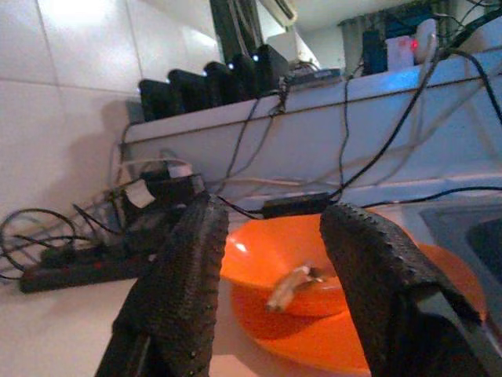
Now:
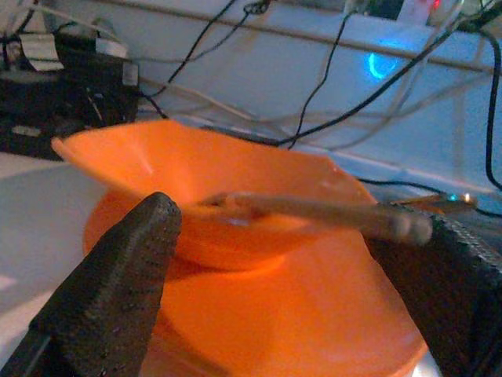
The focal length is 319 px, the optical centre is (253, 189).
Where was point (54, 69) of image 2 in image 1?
[151, 202]
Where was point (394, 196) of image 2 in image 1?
[447, 207]
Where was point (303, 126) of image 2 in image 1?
[344, 175]
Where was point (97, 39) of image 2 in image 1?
[169, 168]
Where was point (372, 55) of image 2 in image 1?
[380, 102]
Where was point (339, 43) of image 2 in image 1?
[348, 102]
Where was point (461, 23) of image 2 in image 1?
[441, 53]
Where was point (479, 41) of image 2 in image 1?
[462, 60]
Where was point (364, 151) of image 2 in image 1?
[405, 176]
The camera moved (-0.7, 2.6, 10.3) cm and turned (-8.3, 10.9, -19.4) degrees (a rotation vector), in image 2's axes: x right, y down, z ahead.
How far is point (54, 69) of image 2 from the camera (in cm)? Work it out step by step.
Same point in image 1: (151, 202)
Lens distortion: small
Corrected for the turn = (151, 202) rotated by (8.3, -10.9, 19.4) degrees = (88, 106)
Shift in y = 106 - 69 = 37 px
Pixels from centre = 106 - 189 = -83 px
Depth = (focal length · move down - pixels from centre · move ahead) / shift = (319 · 2.6 - (-83) · 10.3) / 37 = (829.4 - (-854.9)) / 37 = 1684.3 / 37 = 45.5 cm
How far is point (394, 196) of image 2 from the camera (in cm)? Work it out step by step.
Same point in image 1: (447, 207)
Lens distortion: small
Corrected for the turn = (447, 207) rotated by (8.3, -10.9, 19.4) degrees = (364, 210)
Shift in x = 364 - 394 = -30 px
Pixels from centre = 364 - 253 = 111 px
Depth = (focal length · move right - pixels from centre · move ahead) / shift = (319 · (-0.7) - 111 · 10.3) / (-30) = (-223.3 - 1143.3) / (-30) = -1366.6 / (-30) = 45.6 cm
